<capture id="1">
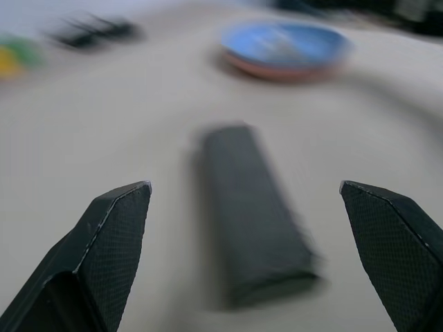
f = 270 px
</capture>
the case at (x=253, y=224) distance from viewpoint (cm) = 16.9
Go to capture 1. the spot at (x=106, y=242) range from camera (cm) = 6.7
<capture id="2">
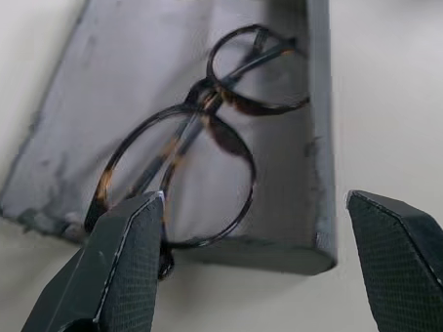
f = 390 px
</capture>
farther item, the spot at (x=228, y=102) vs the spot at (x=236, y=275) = spot at (x=228, y=102)
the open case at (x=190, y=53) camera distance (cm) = 20.8
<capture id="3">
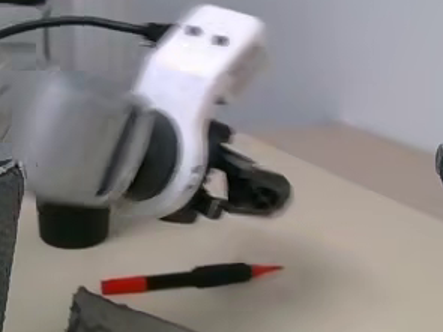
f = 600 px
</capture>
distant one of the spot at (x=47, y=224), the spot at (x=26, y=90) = spot at (x=47, y=224)
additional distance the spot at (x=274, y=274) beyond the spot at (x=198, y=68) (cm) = 16.4
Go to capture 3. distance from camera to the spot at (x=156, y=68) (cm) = 33.7
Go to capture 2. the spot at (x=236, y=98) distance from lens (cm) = 18.0
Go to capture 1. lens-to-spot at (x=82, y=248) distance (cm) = 6.0
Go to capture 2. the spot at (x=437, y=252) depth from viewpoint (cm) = 6.8
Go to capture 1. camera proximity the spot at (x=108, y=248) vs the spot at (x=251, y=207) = spot at (x=108, y=248)
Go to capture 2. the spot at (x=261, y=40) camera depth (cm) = 20.3
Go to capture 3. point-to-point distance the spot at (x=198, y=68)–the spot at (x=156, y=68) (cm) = 2.6
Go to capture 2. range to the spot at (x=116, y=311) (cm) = 6.5
